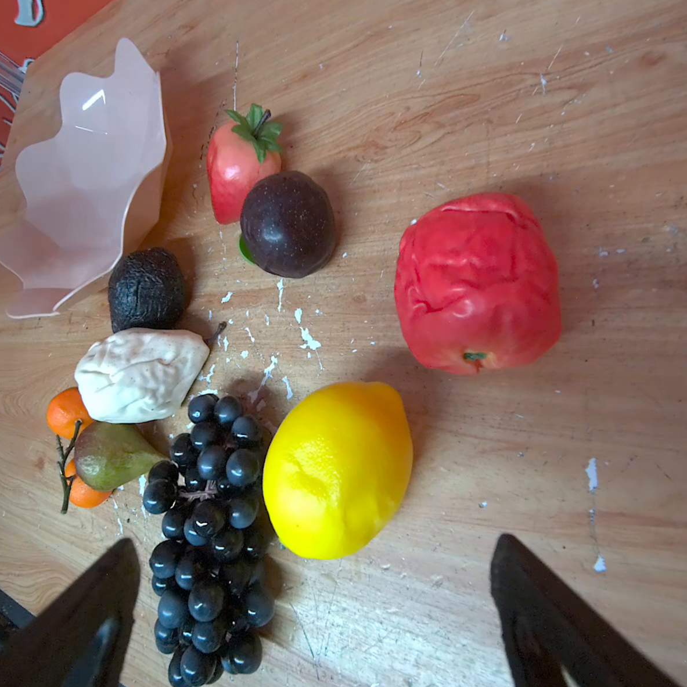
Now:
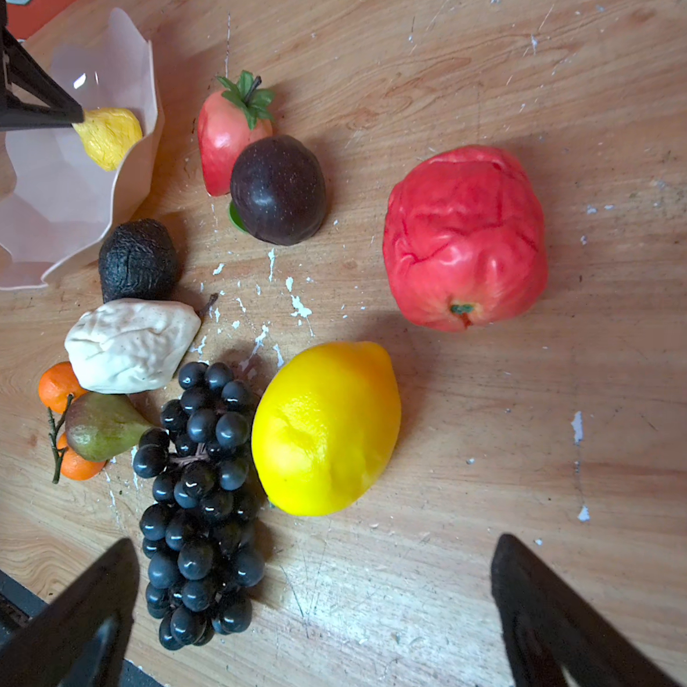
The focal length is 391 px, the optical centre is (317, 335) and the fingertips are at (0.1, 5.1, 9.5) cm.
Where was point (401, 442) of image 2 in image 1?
[413, 482]
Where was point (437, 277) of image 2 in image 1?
[451, 328]
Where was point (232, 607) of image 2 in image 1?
[242, 648]
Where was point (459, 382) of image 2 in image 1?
[470, 423]
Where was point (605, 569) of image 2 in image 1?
[622, 622]
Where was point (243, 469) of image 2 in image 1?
[253, 506]
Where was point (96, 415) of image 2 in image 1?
[104, 445]
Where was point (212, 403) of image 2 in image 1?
[222, 439]
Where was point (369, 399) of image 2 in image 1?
[381, 445]
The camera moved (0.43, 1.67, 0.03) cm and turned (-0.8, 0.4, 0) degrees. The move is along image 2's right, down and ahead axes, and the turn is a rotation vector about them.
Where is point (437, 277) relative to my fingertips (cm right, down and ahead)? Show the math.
Same point in image 1: (451, 328)
Lens distortion: small, but non-square pixels can throw off triangulation
Estimated depth ≈ 15.4 cm
Right of the camera ≈ 4.7 cm
Down from the camera ≈ -2.1 cm
From the fingertips = (right, down, depth) − fingertips = (4.7, -2.1, 15.4) − (0.1, 5.1, 9.5) = (4.6, -7.2, 5.9) cm
If I closed now, would that point be between the fingertips? no
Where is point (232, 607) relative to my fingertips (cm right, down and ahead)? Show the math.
Same point in image 1: (242, 648)
Lens distortion: small, but non-square pixels can throw off triangulation
Estimated depth ≈ 21.4 cm
Right of the camera ≈ -4.7 cm
Down from the camera ≈ 13.9 cm
From the fingertips = (right, down, depth) − fingertips = (-4.7, 13.9, 21.4) − (0.1, 5.1, 9.5) = (-4.8, 8.8, 11.9) cm
If I closed now, would that point be between the fingertips? no
